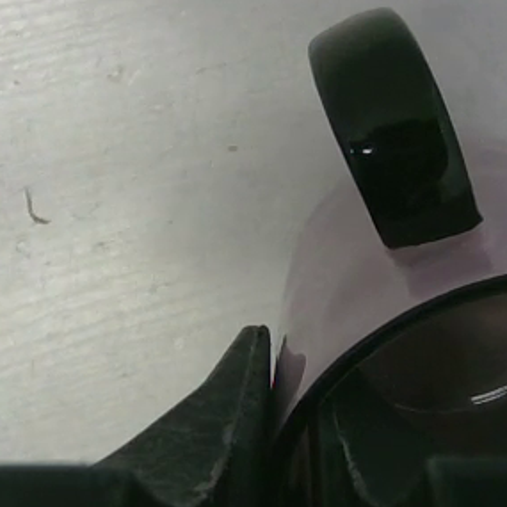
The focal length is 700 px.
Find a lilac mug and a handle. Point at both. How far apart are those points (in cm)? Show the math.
Lilac mug: pixel (468, 285), depth ≈ 9.6 cm
Handle: pixel (376, 86), depth ≈ 10.2 cm
Offset in the image plane ≈ 3.1 cm
Depth offset = 10.2 − 9.6 = 0.6 cm
Total distance = √(offset in the image plane² + depth offset²) = √(3.1² + 0.6²) = 3.2 cm
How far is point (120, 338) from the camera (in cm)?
19.6
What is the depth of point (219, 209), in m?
0.186
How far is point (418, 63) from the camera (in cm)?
10.4
